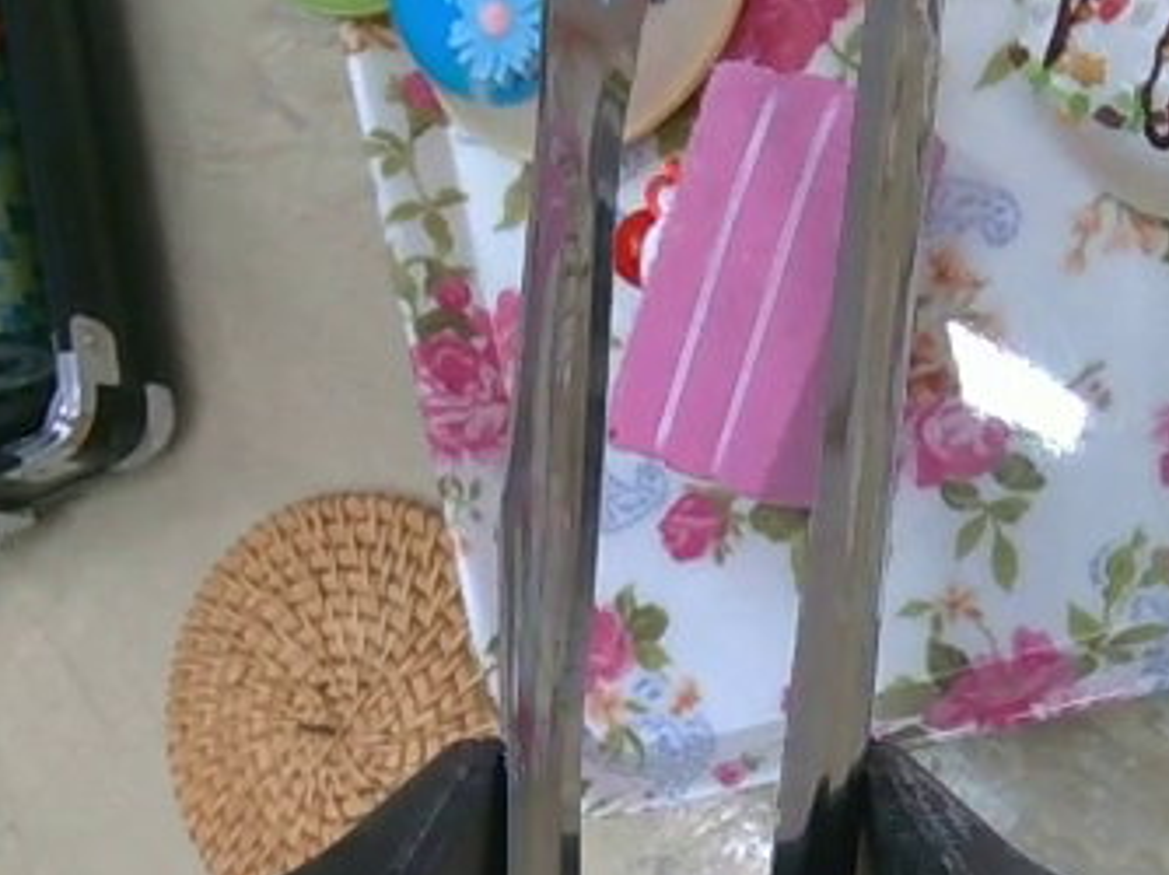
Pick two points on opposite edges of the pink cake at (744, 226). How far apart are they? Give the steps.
Real size ≈ 6.4 cm
Edges: (709, 476), (767, 70)
Apparent size = √((767 - 709)² + (476 - 70)²) = 410 px
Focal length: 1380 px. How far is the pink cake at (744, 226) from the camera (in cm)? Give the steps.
Distance = focal length × real size / apparent size = 1380 × 6.4 / 410 = 21.5 cm
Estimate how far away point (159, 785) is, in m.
0.315
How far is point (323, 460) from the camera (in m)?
0.294
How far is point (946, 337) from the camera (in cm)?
23.1
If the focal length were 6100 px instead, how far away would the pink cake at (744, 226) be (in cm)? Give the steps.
Distance = focal length × real size / apparent size = 6100 × 6.4 / 410 = 95.2 cm
